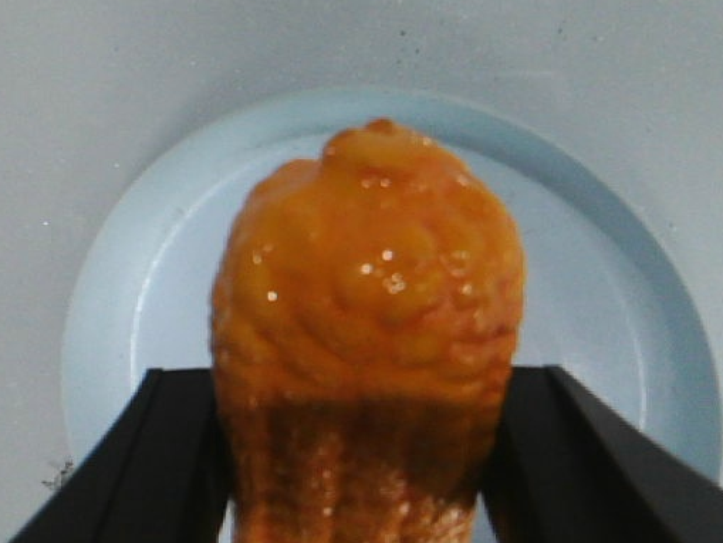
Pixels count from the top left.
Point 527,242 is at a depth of 19.3 cm.
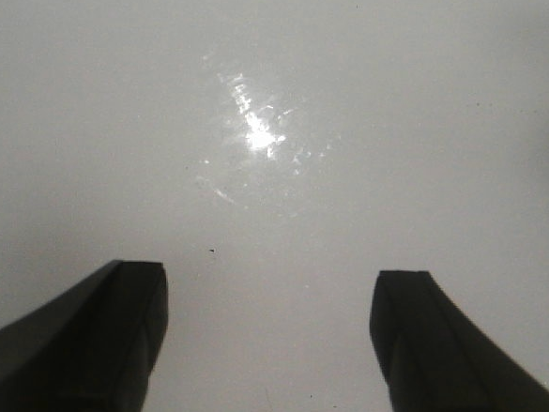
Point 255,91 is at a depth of 37.9 cm.
